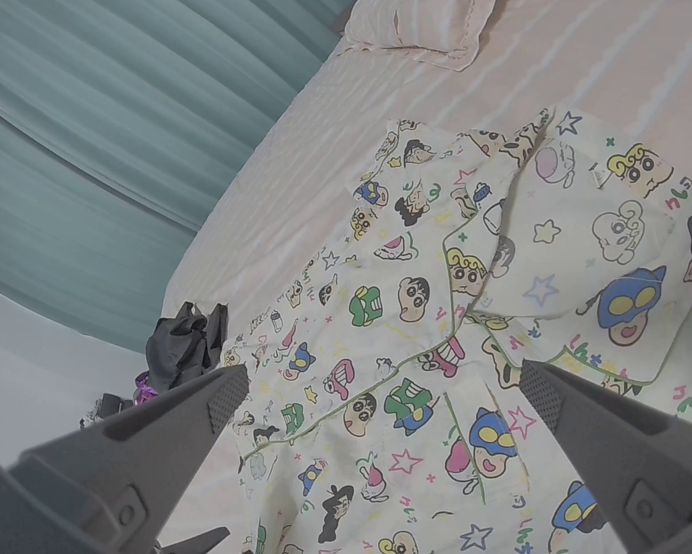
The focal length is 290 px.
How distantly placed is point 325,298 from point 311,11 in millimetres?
1519

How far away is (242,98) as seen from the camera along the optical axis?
1.301 m

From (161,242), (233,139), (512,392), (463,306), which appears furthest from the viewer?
(161,242)

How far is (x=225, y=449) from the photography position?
47.5 cm

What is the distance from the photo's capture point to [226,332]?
64.3cm

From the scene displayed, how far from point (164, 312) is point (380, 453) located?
1486mm

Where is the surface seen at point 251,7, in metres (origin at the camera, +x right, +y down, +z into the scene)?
(-0.493, -1.249, 1.002)

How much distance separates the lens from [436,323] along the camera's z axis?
25.9 cm

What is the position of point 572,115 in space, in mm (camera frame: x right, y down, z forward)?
(190, -129, 176)

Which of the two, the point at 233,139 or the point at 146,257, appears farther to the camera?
the point at 146,257

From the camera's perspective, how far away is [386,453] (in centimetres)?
25.1

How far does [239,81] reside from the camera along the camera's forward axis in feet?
4.057

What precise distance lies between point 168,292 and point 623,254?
1809 mm

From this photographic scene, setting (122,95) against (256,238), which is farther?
(122,95)

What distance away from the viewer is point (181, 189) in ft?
5.090

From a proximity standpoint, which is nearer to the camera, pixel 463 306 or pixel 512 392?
pixel 512 392

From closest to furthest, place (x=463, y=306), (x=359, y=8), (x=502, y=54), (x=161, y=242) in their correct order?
(x=463, y=306) < (x=502, y=54) < (x=359, y=8) < (x=161, y=242)

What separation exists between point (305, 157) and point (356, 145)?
21.8 cm

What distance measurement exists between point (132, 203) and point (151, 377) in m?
1.339

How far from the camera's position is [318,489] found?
0.961ft

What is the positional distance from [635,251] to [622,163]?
2.57 inches

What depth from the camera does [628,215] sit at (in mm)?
147

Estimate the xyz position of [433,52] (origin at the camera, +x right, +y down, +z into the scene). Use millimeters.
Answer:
(154, -401, 415)
